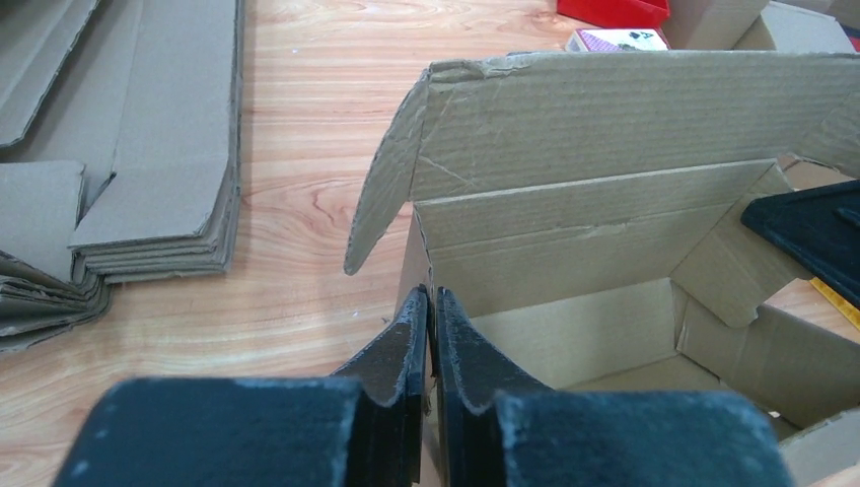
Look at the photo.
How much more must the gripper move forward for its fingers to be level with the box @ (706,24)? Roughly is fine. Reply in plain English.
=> 0.32 m or so.
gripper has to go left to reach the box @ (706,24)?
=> Nope
